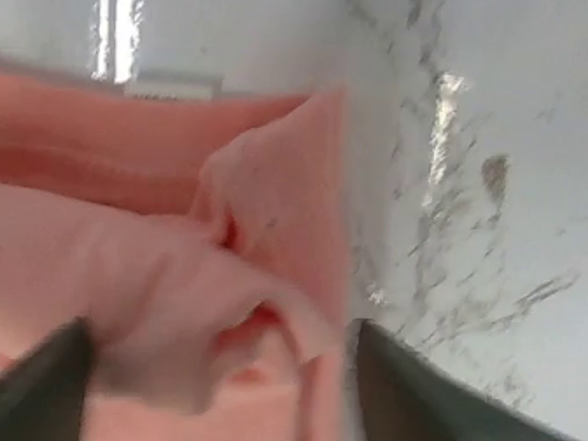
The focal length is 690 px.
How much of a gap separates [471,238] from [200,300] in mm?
90

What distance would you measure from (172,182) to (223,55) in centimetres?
3.7

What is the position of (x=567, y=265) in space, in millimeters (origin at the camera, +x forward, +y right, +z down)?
(203, 78, 13)

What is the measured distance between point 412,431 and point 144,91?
126 millimetres

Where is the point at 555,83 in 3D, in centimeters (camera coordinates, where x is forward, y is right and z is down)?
(18.3, 6.7, -3.5)

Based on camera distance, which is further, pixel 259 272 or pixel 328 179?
pixel 328 179

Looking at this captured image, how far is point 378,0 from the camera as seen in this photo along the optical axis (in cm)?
17.8

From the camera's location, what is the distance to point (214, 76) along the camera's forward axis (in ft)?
0.620

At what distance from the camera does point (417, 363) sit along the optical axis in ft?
0.394

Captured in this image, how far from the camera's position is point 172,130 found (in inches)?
7.42

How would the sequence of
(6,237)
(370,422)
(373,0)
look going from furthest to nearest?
1. (373,0)
2. (6,237)
3. (370,422)

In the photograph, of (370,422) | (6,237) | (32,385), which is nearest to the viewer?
(32,385)

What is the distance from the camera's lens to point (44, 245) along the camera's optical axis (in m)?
0.155

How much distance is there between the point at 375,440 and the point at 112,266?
6.8 centimetres

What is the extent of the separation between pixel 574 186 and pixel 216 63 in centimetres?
10.3

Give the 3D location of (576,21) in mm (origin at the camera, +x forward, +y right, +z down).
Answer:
(177, 70, -49)

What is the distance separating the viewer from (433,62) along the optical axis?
0.183 meters

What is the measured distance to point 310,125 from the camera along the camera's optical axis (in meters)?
0.180

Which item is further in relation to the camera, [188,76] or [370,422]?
[188,76]

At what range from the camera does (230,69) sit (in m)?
0.188

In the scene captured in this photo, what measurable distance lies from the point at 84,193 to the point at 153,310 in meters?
0.056

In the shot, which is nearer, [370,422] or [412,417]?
[412,417]

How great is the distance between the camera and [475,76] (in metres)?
0.184
